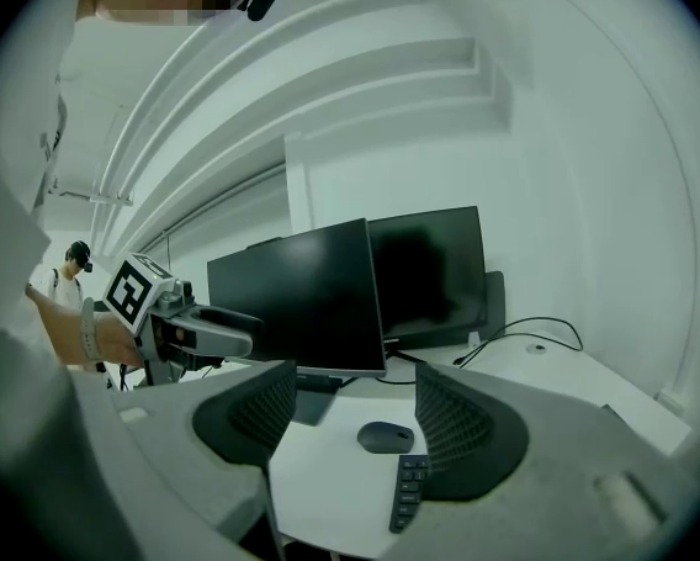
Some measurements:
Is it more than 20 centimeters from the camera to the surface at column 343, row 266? yes
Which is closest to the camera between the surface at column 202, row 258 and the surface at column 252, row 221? It's the surface at column 252, row 221.
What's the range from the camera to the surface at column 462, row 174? That's 56.5 centimeters.
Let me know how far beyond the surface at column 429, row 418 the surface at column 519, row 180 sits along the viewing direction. About 42.3 centimeters further away.
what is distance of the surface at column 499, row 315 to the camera Close to 52.1 centimeters.
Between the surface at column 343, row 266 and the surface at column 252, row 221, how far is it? Looks like 95.9 centimeters.
